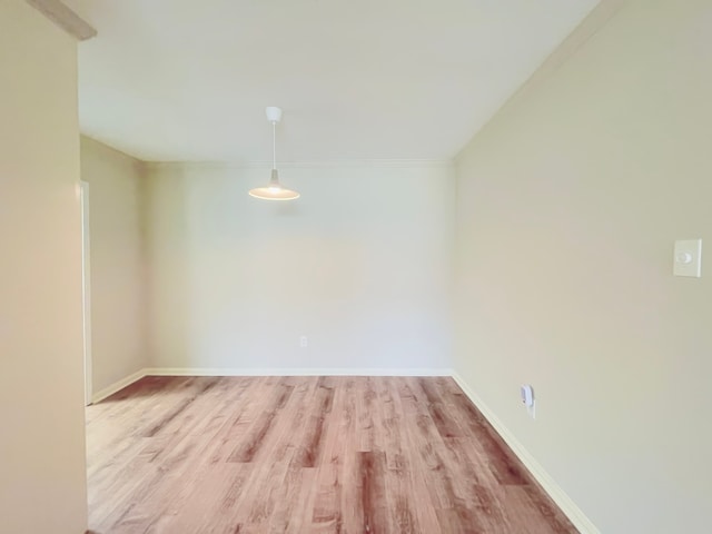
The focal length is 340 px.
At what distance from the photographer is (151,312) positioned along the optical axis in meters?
3.96

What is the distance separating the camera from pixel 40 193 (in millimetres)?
1415

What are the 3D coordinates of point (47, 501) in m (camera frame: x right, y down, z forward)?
(-1.30, 0.99, 1.43)

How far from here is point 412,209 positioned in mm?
3877

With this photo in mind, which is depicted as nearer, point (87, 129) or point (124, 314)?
point (87, 129)

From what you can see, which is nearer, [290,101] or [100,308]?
[290,101]

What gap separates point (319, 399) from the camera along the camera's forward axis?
329cm

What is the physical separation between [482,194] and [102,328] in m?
3.82

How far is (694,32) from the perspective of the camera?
43.2 inches

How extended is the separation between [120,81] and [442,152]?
2804 millimetres

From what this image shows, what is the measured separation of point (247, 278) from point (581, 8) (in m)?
3.56

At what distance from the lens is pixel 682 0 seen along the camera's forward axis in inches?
44.8

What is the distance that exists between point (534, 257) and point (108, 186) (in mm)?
3875

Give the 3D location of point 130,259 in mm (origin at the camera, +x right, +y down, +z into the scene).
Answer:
(-2468, -79, 3719)

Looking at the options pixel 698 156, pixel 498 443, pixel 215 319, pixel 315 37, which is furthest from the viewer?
pixel 215 319

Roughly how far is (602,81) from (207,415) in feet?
11.5

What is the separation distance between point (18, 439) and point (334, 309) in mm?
2836

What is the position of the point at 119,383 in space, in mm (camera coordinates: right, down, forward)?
(-2477, 1218, 3557)

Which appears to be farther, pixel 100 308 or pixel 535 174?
pixel 100 308

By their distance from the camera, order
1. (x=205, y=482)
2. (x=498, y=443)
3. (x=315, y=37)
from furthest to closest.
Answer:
(x=498, y=443) → (x=205, y=482) → (x=315, y=37)

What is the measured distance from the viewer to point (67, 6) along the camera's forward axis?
57.7 inches

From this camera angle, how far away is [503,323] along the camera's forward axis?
2.54m

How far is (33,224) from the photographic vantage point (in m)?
1.39
